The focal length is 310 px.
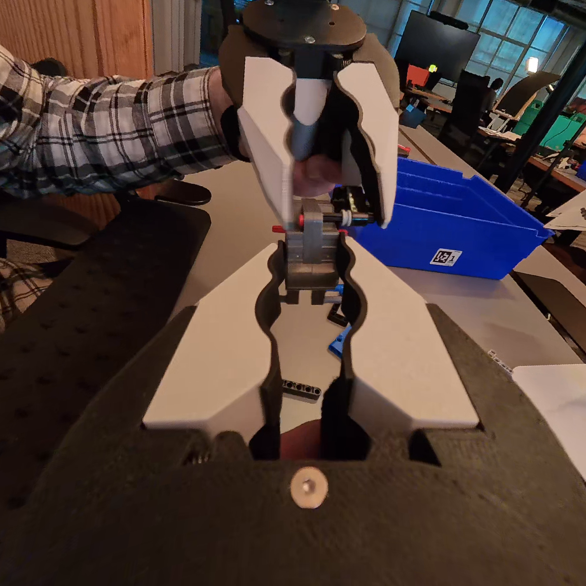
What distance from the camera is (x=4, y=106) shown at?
27.9 cm

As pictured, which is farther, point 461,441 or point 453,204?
point 453,204

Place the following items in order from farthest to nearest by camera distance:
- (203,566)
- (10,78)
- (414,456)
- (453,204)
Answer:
(453,204)
(10,78)
(414,456)
(203,566)

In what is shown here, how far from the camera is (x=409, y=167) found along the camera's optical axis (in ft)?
1.790

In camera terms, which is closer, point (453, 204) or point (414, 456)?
point (414, 456)

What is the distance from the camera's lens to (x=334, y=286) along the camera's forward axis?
13.6 cm

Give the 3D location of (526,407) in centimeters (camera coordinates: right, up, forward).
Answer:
(4.9, -2.4, 6.5)

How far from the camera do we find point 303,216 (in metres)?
0.129

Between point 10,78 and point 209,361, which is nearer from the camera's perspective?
point 209,361

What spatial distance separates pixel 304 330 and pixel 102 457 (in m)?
0.269

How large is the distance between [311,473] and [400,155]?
0.714 meters

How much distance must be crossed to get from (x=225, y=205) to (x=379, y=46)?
33.8 centimetres

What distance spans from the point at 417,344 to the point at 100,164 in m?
0.351

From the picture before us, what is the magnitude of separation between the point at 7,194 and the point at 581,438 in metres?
0.798

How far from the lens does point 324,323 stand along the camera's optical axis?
340 mm

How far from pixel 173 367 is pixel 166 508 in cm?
3.2

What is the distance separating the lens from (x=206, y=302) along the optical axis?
0.314 feet

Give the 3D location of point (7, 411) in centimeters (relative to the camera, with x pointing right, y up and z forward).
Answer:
(-16.7, -6.9, 20.2)

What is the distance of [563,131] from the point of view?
1952mm

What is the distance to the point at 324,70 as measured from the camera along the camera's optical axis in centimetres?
17.7

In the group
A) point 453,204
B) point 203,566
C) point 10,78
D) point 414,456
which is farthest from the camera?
point 453,204

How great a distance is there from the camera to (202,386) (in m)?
0.072

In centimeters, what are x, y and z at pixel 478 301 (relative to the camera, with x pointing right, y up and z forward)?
(26.9, -1.1, 43.6)
